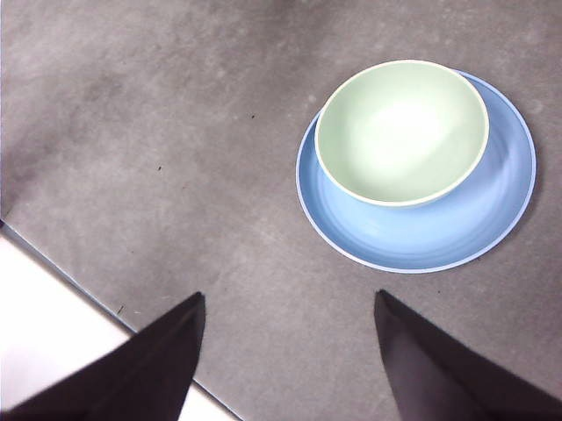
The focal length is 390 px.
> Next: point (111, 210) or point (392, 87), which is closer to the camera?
Point (392, 87)
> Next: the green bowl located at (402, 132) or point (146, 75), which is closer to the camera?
The green bowl located at (402, 132)
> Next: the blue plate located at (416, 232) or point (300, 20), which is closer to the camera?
The blue plate located at (416, 232)
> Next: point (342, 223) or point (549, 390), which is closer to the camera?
Point (549, 390)
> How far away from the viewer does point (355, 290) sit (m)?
0.349 m
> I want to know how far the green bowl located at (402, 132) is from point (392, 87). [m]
0.044 m
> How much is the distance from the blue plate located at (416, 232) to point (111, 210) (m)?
0.331 m
